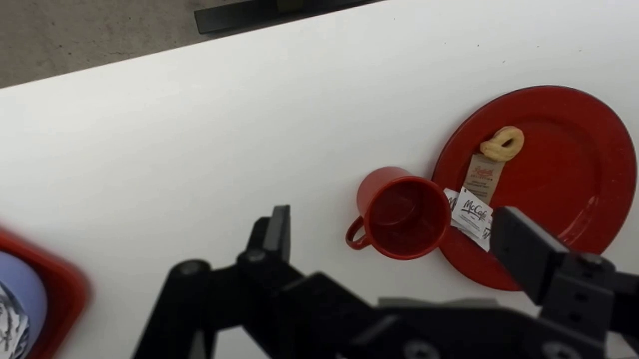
The surface at 554,332 is at a depth of 77 millimetres.
The surface at 360,318 and the surface at 311,95 differ in depth, and the closer of them is the surface at 360,318.
Of the surface at 548,333 and the surface at 74,32, the camera is farther from the surface at 74,32.
Measured from the camera, the surface at 42,248 is 449 millimetres away.
The 3D distance between the surface at 42,248 and the surface at 311,95 comes to 377 millimetres.
